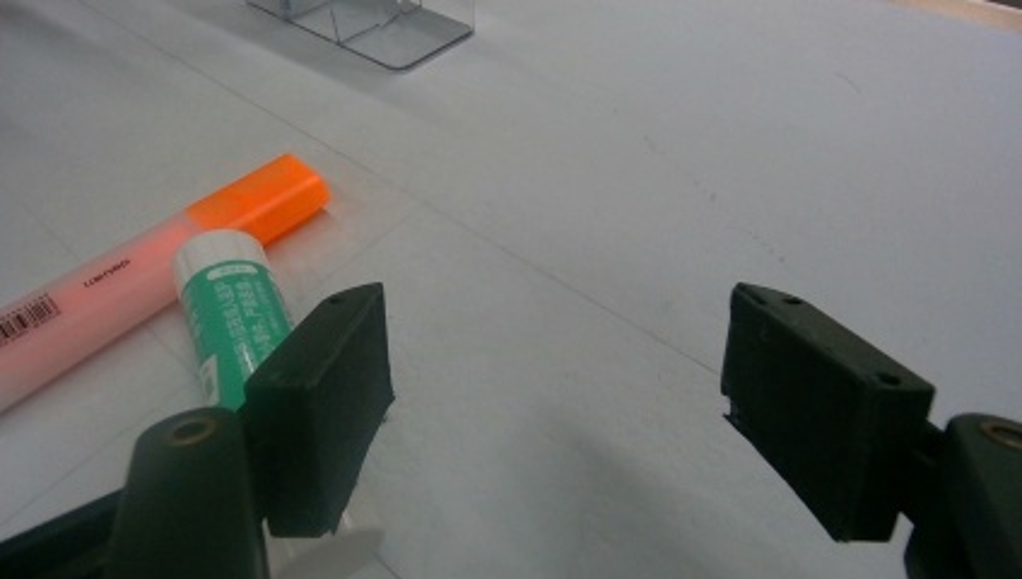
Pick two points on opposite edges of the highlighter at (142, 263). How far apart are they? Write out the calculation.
Real size ~ 2.3 cm
Edges: (129, 241), (168, 305)
Size in pixels = sqrt((168 - 129)**2 + (305 - 241)**2) = 75 px
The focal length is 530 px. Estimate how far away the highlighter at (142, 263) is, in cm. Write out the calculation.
Distance = focal length * real size / size in pixels = 530 * 2.3 / 75 = 16.3 cm
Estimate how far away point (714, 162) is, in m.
0.211
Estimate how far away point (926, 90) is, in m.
0.249
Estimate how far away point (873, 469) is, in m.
0.066
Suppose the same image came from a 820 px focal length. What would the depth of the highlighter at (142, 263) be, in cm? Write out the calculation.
Distance = focal length * real size / size in pixels = 820 * 2.3 / 75 = 25.1 cm
